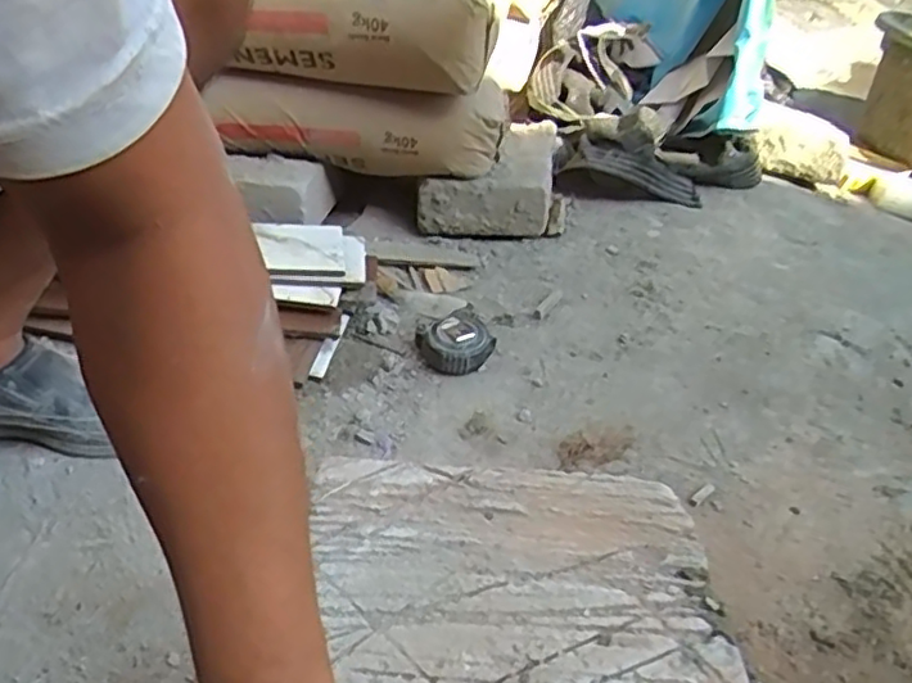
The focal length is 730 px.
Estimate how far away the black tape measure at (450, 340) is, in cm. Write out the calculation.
Edges: (421, 358), (490, 331)
Actual size ≈ 7.8 cm
Apparent size = √((490 - 421)² + (358 - 331)²) = 74 px
Distance from the camera = focal length × actual size / apparent size = 730 × 7.8 / 74 = 76.9 cm
